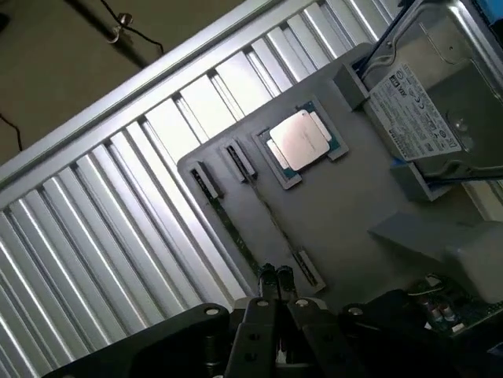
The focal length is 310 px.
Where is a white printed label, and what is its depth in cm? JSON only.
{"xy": [421, 102], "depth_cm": 18.4}
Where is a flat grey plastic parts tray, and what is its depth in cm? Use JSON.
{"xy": [338, 213], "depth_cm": 27.3}
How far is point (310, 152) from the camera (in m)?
0.262
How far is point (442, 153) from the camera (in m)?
0.193
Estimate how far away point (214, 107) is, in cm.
28.7
